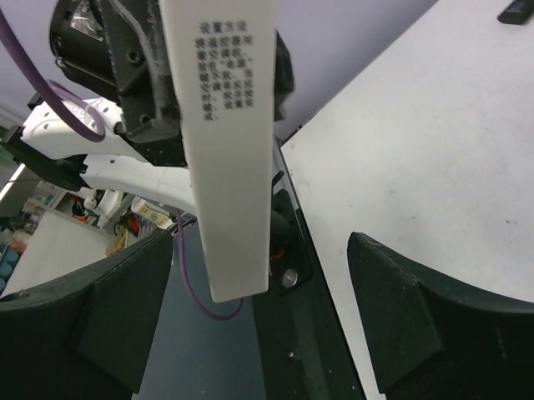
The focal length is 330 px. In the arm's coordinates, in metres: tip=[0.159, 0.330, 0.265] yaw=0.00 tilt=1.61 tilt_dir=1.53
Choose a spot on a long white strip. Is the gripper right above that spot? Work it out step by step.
Long white strip: at (221, 43)
Going straight down, the gripper lands at: (473, 368)
Error right in the image ≈ 0.056 m (measured in the arm's xy plane; from this camera angle, the point appears left of the landing spot)
Error up in the image ≈ -0.005 m (measured in the arm's xy plane; from this camera angle, the point appears above the landing spot)
Image right, in the arm's axes = (cos(yaw), sin(yaw)) = (cos(0.00), sin(0.00)) = (1.000, 0.000)
Image up, in the arm's axes = (-sin(yaw), cos(yaw)) = (0.000, 1.000)
Move = error right × image right + error up × image up = 0.056 × (1.000, 0.000) + (-0.005) × (0.000, 1.000) = (0.056, -0.005) m
Goal = tip + move = (0.159, 0.330) + (0.056, -0.005) = (0.215, 0.325) m
Length of the move = √(0.056² + (-0.005)²) = 0.056 m
Lined up (within 0.02 m)? 0.056 ≥ 0.02, so no
